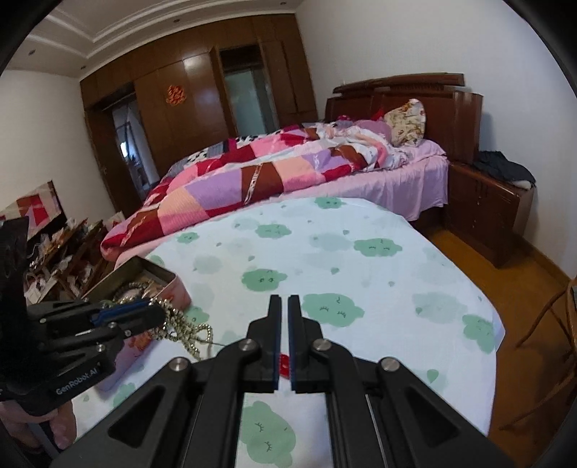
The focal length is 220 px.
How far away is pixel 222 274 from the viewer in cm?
32.5

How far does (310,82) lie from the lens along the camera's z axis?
9.002 ft

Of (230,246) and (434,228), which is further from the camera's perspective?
(434,228)

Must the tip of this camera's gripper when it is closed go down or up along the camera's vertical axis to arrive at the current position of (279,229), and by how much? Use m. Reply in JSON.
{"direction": "up", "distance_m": 0.065}

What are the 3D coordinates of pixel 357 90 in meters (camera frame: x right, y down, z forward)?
(0.798, -1.625, 1.790)

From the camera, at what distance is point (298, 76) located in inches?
104.01

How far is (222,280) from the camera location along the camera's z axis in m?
0.313

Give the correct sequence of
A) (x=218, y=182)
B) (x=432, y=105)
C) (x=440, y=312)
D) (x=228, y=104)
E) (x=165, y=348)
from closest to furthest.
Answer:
(x=440, y=312)
(x=165, y=348)
(x=218, y=182)
(x=432, y=105)
(x=228, y=104)

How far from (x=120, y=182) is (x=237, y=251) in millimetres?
3802

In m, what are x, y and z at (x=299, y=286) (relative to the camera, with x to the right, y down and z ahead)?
(0.022, 0.051, 0.270)

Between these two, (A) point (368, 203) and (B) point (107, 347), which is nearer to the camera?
(B) point (107, 347)

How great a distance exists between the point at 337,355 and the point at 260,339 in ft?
0.103

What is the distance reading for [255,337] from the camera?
85 millimetres

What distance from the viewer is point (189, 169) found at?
1098 mm

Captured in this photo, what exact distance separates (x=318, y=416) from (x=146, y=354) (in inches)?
8.38

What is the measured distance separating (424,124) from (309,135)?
824 millimetres

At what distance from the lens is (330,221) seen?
373 mm

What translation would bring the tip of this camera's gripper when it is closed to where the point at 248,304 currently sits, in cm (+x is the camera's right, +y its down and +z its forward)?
(-4.2, 3.6, 13.6)

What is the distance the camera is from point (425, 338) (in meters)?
0.163

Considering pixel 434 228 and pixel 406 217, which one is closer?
pixel 406 217

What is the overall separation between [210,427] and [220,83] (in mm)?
3338

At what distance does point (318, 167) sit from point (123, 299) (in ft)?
3.082

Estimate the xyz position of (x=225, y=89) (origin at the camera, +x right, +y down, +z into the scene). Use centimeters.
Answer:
(-74.1, -206.4, 230.3)

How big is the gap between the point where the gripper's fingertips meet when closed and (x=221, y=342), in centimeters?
13.6

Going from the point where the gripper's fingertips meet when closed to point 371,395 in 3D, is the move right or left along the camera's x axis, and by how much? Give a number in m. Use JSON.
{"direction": "right", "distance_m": 0.029}

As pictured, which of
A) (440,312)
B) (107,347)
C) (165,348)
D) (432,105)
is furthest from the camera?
(432,105)

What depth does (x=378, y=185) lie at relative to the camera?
93.8 cm
